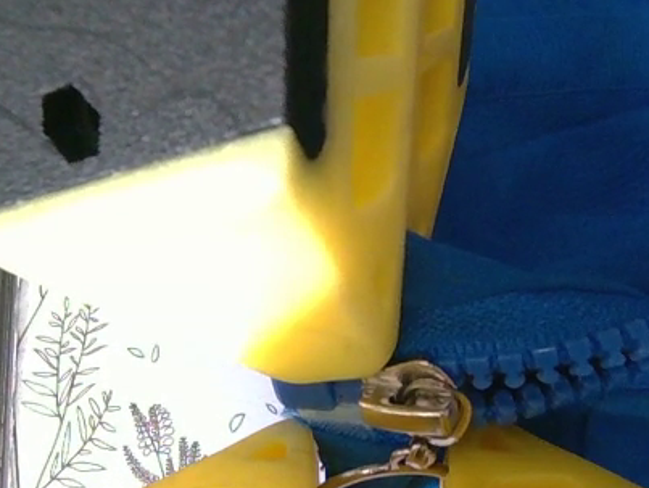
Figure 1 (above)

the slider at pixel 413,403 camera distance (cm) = 7.7
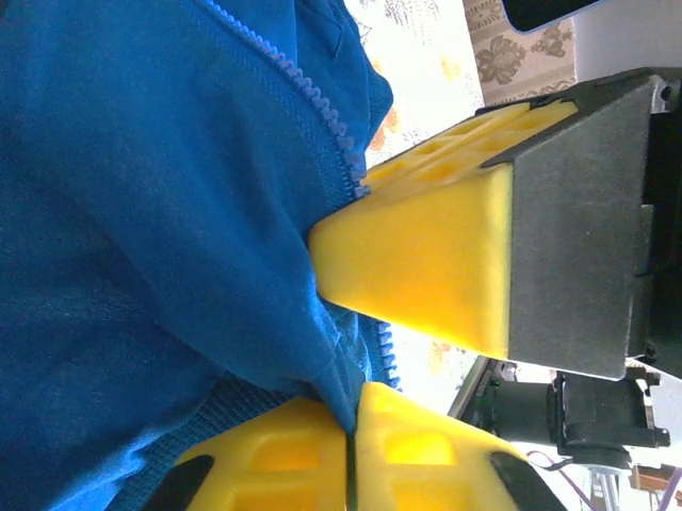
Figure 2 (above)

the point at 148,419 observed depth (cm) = 8.0
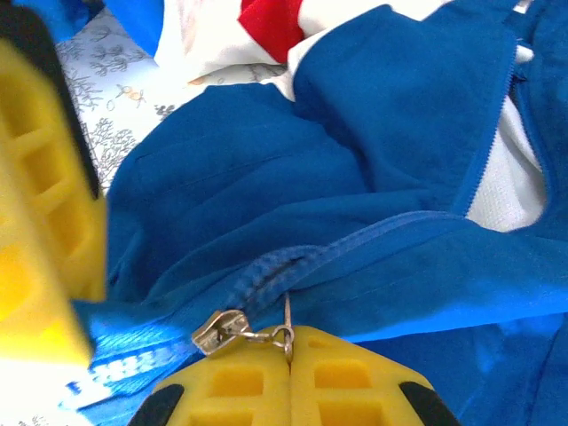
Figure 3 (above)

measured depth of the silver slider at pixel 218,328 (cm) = 7.6
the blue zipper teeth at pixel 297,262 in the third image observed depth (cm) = 10.4
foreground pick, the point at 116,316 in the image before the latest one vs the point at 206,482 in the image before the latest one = point at 206,482 in the image before the latest one
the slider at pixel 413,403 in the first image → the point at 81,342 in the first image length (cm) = 13.1
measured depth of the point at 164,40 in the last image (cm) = 22.8
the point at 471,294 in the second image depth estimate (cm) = 6.7
